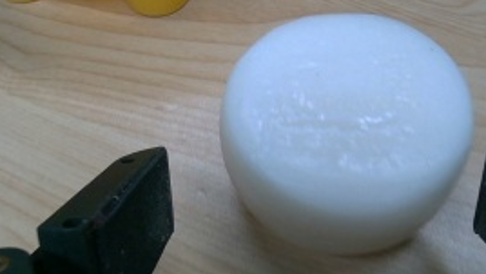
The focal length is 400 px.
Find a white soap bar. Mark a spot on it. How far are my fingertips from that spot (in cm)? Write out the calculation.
Where the fingertips would meet: at (322, 177), depth: about 11.2 cm
White soap bar: at (347, 120), depth: about 9.3 cm
Forward = object depth - fingertip depth = 9.3 - 11.2 = -1.9 cm
Right of the fingertips: about 0.4 cm
Down from the fingertips: about -1.4 cm
Distance = sqrt(forward^2 + right^2 + down^2) = sqrt((-1.9)^2 + 0.4^2 + (-1.4)^2) = 2.4 cm
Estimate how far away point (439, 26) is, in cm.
15.7
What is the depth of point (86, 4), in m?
0.167
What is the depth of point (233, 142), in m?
0.095
